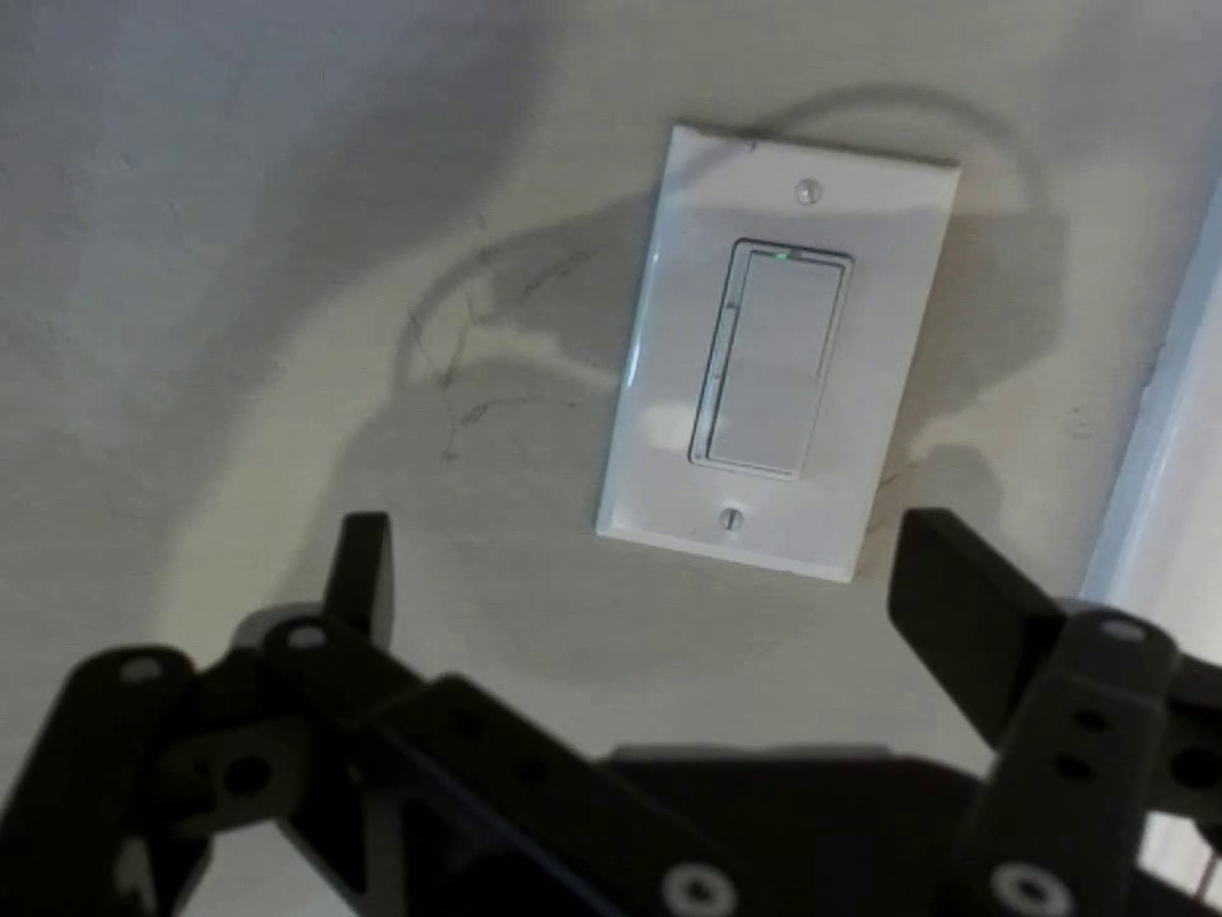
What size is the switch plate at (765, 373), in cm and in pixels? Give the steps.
Physical size ≈ 12.1 cm
Edges: (733, 560), (815, 149)
Size in pixels = √((815 - 733)² + (560 - 149)²) = 419 px
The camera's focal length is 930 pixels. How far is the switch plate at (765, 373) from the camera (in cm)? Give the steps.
Depth = focal length · physical size / size in pixels = 930 · 12.1 / 419 = 26.9 cm
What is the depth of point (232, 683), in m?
0.114
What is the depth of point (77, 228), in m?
0.294
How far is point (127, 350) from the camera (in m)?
0.301
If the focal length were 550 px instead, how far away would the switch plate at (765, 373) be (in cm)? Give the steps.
Depth = focal length · physical size / size in pixels = 550 · 12.1 / 419 = 15.9 cm
